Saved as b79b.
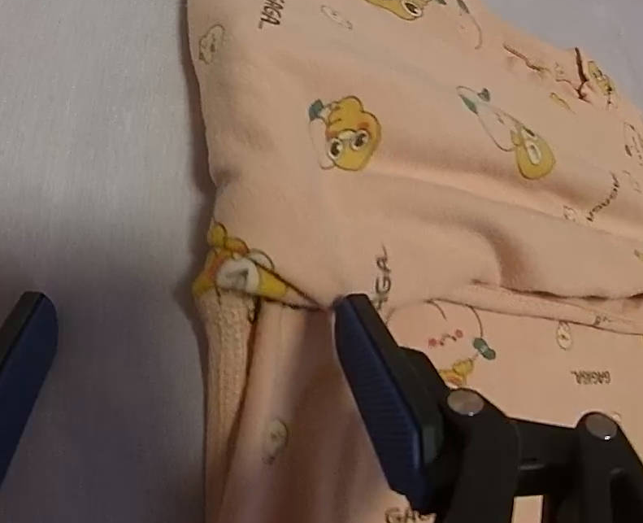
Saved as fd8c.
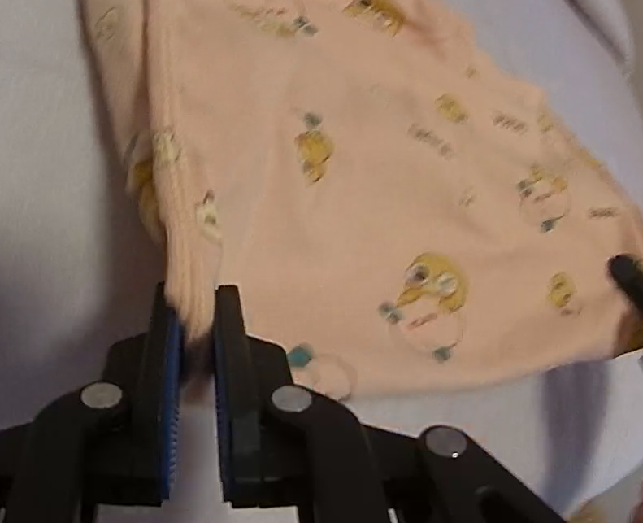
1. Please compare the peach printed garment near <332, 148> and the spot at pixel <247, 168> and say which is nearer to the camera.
the spot at pixel <247, 168>
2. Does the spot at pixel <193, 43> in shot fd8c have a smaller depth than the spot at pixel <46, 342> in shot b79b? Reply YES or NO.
NO
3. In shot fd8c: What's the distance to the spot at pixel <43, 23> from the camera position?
approx. 0.135 m
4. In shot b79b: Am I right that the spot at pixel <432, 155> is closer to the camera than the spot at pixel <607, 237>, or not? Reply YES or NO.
YES
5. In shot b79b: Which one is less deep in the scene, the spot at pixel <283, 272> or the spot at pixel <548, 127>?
the spot at pixel <283, 272>
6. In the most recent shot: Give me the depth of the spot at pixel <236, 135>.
approx. 0.157 m
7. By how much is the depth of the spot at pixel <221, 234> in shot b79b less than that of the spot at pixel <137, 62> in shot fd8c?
0.027 m
